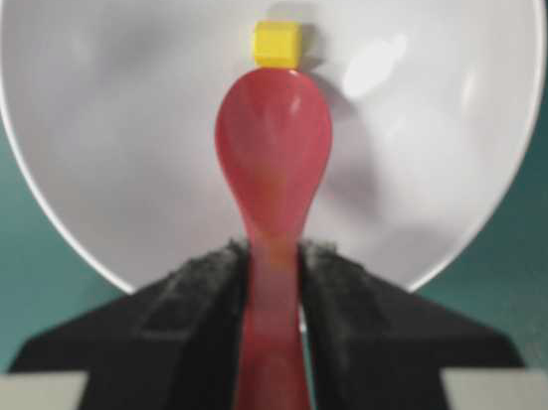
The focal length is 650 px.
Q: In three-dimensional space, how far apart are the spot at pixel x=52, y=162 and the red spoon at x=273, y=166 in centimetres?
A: 6.7 centimeters
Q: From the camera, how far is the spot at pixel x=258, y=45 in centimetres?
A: 20.6 centimeters
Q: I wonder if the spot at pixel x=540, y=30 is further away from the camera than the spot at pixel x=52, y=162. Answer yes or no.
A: no
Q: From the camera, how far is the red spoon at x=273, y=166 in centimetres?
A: 17.3 centimeters
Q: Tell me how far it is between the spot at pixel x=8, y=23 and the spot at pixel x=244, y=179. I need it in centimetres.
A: 7.8 centimeters
